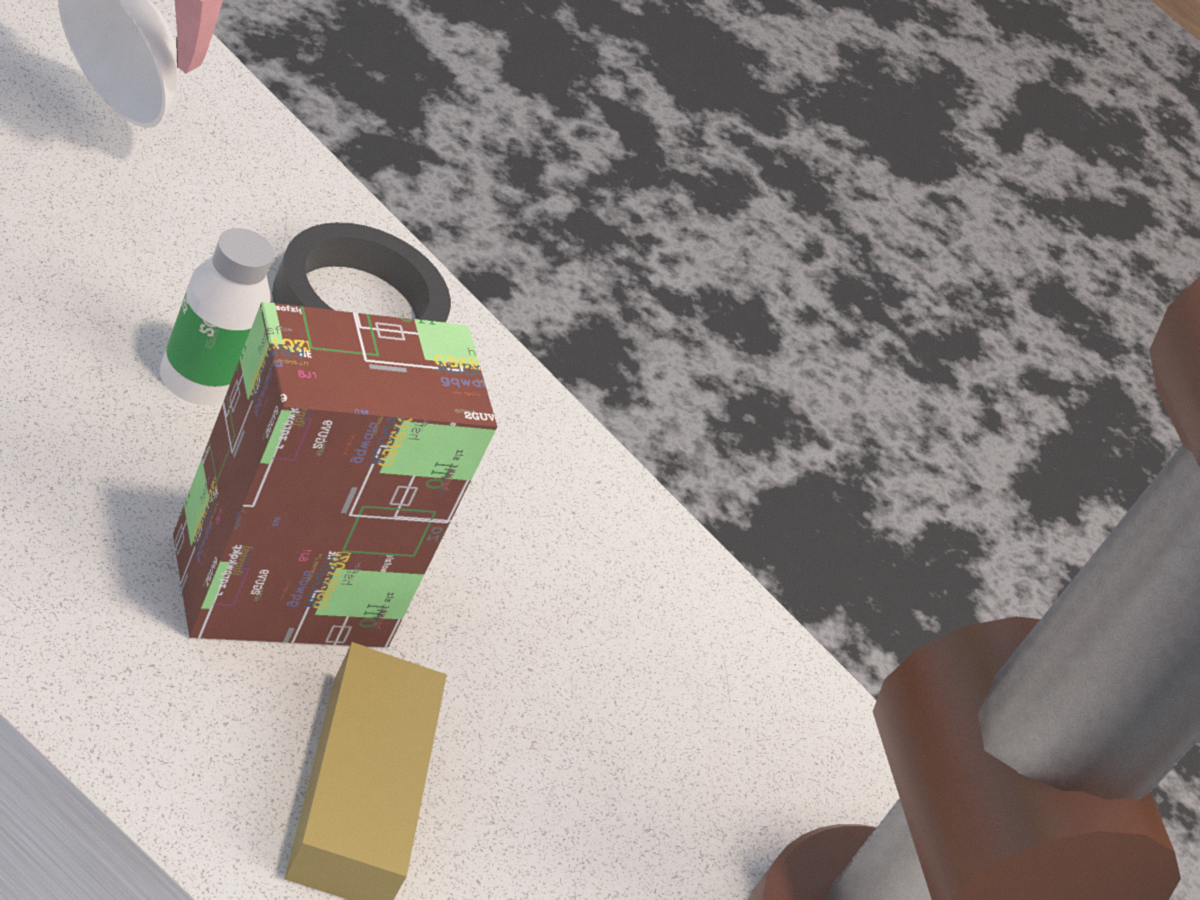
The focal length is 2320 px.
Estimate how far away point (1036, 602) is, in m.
2.59
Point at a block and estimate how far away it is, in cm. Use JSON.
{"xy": [367, 777], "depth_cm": 109.7}
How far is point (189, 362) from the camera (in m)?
1.25
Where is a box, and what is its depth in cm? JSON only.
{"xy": [330, 476], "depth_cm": 109.0}
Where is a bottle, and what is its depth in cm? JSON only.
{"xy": [217, 317], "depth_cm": 122.9}
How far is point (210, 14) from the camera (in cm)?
127.6
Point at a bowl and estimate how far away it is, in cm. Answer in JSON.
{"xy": [124, 55], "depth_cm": 139.2}
